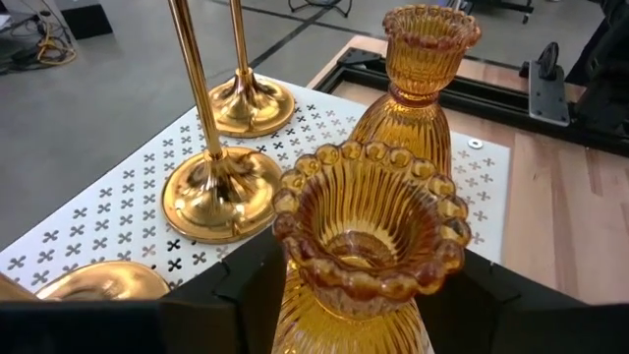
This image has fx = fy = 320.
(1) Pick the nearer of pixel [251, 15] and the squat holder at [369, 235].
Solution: The squat holder at [369, 235].
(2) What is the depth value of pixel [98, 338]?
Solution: About 36 mm.
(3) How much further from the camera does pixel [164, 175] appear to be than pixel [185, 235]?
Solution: About 28 mm.
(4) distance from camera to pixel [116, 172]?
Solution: About 186 mm.
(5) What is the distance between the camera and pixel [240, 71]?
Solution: About 211 mm.
